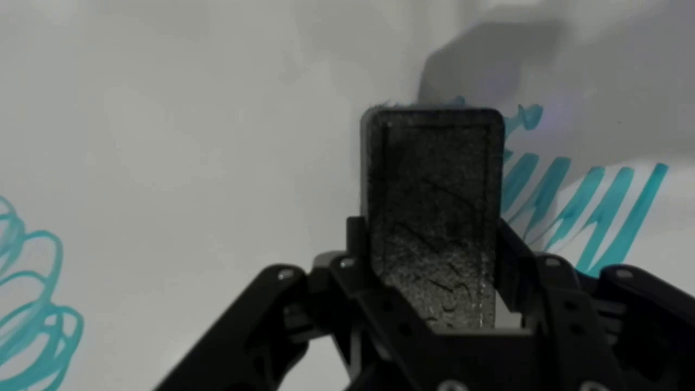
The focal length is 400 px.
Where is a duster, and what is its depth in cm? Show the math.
Location: (434, 190)
Edge pixels: (363, 214), (498, 221)
Size in the image = √((498 - 363)² + (221 - 214)²) = 135 px
Real size ≈ 4.8 cm
Distance from the camera = focal length · real size / size in the image = 400 · 4.8 / 135 = 14.2 cm
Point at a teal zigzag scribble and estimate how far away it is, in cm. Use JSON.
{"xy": [602, 212], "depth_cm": 19.3}
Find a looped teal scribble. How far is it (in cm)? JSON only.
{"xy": [37, 309], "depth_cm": 18.3}
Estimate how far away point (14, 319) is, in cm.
18.3
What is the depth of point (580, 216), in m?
0.193
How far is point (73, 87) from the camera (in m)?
0.176
